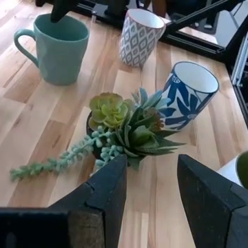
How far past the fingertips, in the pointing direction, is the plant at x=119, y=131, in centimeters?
15.6 centimeters.

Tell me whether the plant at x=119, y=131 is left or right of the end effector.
Left.

